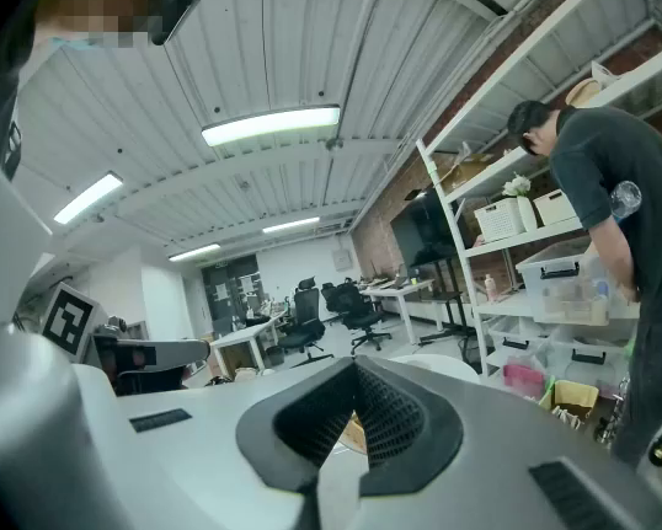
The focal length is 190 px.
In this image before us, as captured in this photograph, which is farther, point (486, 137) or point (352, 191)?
point (352, 191)

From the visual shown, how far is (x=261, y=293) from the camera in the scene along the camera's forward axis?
504.0 cm

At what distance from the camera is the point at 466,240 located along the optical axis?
123.2 cm

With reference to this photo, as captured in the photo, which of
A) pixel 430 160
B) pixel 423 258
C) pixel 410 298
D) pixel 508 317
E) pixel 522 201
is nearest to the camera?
pixel 522 201

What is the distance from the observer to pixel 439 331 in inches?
87.52

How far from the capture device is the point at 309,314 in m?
2.535

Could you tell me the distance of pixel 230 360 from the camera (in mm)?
2321

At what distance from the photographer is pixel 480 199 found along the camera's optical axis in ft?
4.697

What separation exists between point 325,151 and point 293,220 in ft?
6.018

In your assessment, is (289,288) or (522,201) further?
(289,288)

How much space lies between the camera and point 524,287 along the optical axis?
3.206 ft

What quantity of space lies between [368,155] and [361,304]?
2432 millimetres

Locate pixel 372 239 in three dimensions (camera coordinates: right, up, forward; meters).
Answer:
(0.947, 0.603, 4.238)

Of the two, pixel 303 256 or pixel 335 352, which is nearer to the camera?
pixel 335 352

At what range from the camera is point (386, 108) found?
182.5 cm

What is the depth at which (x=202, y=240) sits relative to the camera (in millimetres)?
3874

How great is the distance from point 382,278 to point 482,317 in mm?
2627

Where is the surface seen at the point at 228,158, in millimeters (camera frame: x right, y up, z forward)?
(-1314, 1329, 2068)

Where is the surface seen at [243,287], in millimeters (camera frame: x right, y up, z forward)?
(-2466, -608, 5071)

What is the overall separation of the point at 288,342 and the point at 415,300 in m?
2.156

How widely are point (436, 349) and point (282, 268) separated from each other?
13.973 ft

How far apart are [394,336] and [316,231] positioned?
135.15 inches

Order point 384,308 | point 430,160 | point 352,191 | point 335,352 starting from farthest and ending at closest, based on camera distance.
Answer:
point 384,308 > point 352,191 > point 335,352 > point 430,160
